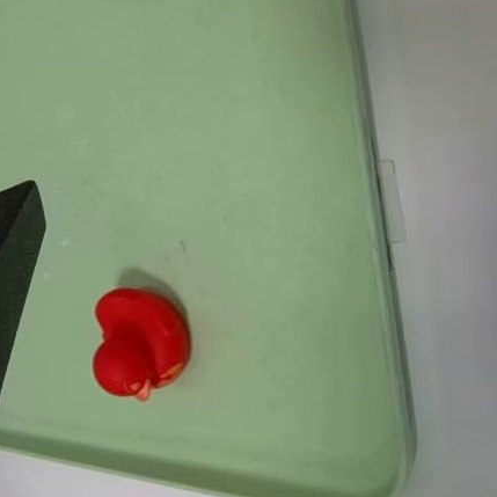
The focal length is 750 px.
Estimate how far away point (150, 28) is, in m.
0.33
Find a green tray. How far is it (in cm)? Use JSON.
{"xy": [125, 68], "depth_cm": 34.7}
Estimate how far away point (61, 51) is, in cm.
37.3
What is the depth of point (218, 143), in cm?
32.0
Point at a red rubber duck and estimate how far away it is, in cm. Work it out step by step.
Location: (141, 358)
Endpoints: (139, 400), (144, 290)
Size in pixels = √((144 - 139)² + (400 - 290)²) = 110 px
Physical size ≈ 4.9 cm
Depth = focal length · physical size / size in pixels = 750 · 4.9 / 110 = 33.4 cm
